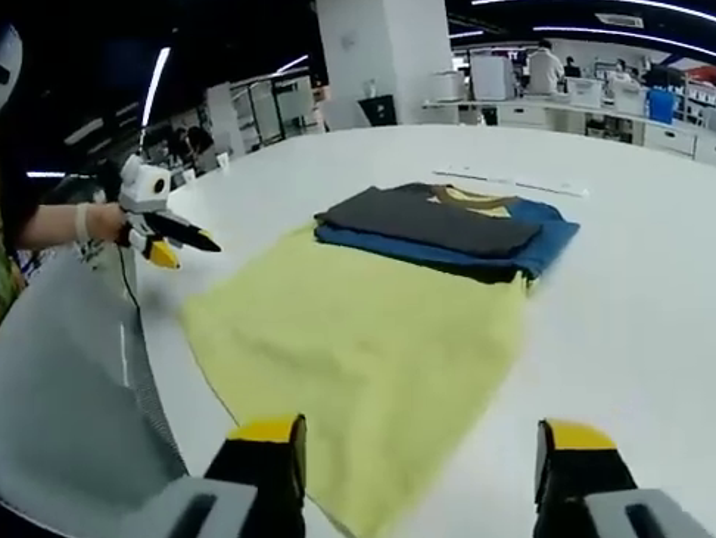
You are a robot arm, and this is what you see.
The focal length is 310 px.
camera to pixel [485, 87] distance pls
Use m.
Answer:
2.06 m
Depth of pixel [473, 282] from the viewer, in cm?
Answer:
27 cm
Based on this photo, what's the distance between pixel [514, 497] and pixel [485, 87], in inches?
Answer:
106 in
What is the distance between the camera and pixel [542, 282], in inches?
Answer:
10 in
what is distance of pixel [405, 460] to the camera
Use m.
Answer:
0.15 m
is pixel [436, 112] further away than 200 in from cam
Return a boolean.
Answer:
False
